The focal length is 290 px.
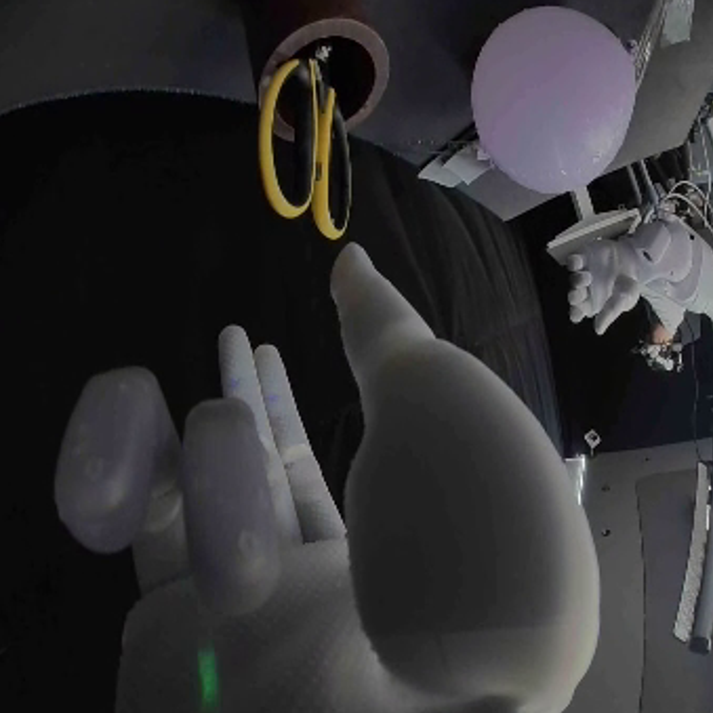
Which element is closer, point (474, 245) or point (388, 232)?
point (388, 232)

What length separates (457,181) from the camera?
534 millimetres

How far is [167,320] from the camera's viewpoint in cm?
42.4

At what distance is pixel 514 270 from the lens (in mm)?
1947

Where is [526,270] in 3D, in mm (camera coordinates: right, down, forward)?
(1522, -659, 2274)

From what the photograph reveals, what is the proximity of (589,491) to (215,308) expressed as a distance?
2.854 metres

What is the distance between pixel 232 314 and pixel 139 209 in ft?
0.794

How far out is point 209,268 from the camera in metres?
0.491

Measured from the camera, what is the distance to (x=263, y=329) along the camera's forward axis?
546 millimetres

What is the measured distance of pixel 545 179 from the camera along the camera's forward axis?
0.770ft

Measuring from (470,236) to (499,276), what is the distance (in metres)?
0.396

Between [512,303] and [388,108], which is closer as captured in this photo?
[388,108]

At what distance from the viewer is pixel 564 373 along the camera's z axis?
2.451 metres

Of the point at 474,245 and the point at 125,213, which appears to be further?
the point at 474,245

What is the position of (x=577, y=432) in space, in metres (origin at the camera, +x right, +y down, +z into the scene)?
(2.334, 0.570, 2.411)

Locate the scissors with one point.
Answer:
[306,139]

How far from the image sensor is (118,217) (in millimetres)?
386

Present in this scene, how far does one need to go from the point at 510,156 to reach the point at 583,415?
310.7 cm
